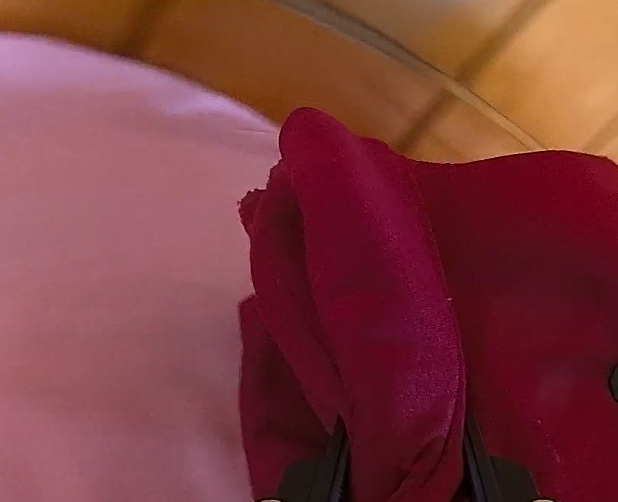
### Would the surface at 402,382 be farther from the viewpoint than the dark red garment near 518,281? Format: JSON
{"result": false}

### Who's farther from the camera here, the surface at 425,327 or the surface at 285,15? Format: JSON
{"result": "surface at 285,15"}

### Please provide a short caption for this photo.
Gripper holding folded fabric

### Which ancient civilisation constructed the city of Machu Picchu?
The Inca civilisation

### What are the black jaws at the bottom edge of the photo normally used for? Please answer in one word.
Gripping

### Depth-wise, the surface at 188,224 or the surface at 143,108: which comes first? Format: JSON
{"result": "surface at 188,224"}

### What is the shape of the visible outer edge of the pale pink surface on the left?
Curved, like an arc

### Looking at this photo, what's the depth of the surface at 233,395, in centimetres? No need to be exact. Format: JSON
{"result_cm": 25}

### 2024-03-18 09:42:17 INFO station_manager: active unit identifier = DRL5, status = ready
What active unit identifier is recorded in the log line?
The active unit identifier recorded is DRL5.

